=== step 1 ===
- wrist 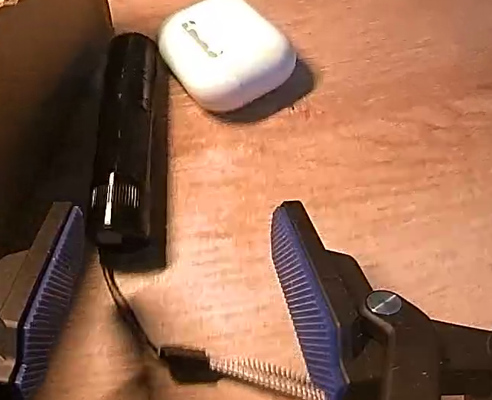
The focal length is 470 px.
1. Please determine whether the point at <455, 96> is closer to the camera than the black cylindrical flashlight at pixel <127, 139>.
No.
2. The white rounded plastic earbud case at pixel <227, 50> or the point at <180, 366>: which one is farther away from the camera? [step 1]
The white rounded plastic earbud case at pixel <227, 50>.
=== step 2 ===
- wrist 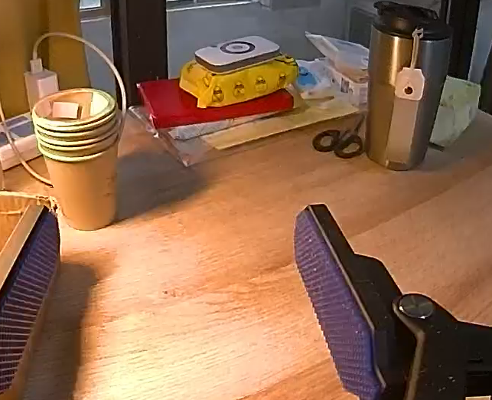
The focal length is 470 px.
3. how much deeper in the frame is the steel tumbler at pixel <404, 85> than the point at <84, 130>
Around 3.3 inches.
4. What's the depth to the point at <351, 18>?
Around 94.8 inches.
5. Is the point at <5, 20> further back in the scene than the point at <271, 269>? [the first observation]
No.
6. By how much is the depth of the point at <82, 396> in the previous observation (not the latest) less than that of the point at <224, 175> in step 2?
14.6 inches.
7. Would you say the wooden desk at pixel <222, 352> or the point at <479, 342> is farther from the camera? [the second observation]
The wooden desk at pixel <222, 352>.
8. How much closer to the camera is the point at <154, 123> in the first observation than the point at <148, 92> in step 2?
16.2 inches.
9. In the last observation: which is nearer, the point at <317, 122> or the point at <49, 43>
The point at <49, 43>.
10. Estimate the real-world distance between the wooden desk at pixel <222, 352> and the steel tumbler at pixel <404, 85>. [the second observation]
Around 11.5 inches.
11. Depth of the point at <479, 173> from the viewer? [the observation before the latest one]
Around 6.3 inches.
